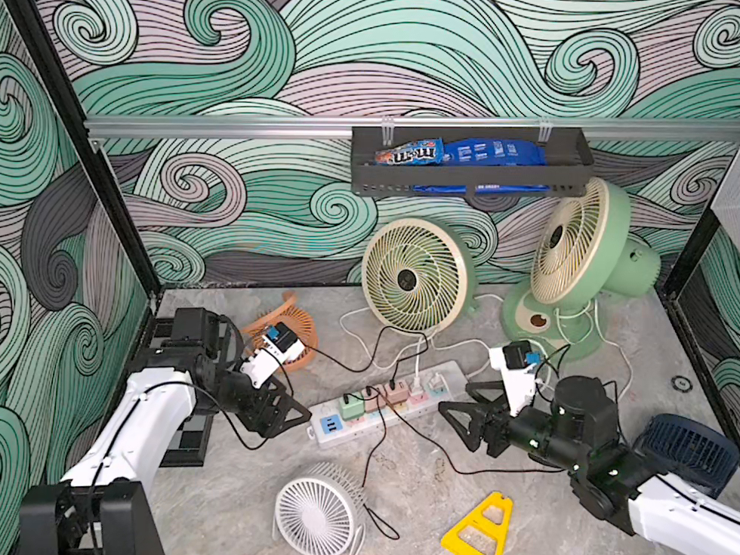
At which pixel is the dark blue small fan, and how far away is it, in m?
(702, 455), 0.830 m
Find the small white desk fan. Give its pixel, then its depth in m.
(316, 512), 0.799 m
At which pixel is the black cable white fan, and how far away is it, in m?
(319, 514), 0.797 m
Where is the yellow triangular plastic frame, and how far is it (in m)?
(476, 540), 0.870 m
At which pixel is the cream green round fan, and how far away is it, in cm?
(419, 275), 105.2 cm
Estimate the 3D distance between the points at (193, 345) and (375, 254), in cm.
49.2
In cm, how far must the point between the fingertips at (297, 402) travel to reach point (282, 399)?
9.1
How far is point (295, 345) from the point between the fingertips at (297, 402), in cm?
12.0
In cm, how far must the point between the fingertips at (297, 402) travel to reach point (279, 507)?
15.6
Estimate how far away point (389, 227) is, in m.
1.07
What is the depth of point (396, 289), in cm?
108.3
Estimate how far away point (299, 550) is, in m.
0.81
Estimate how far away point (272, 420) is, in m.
0.76
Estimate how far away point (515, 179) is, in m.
0.92
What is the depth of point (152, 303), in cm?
124.3
